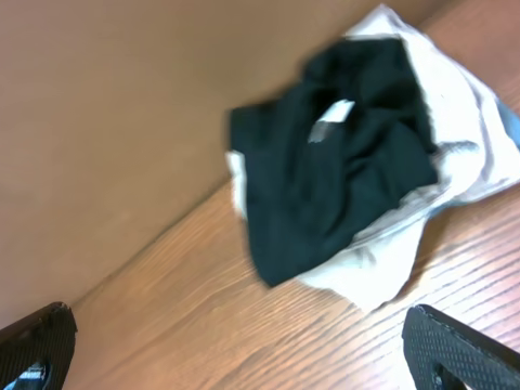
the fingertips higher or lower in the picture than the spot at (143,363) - Higher
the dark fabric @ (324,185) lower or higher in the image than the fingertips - Higher
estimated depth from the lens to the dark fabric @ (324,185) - 297 millimeters
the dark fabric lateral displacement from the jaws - Right: 71 millimeters
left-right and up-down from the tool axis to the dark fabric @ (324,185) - Right: 71 millimeters, down: 46 millimeters
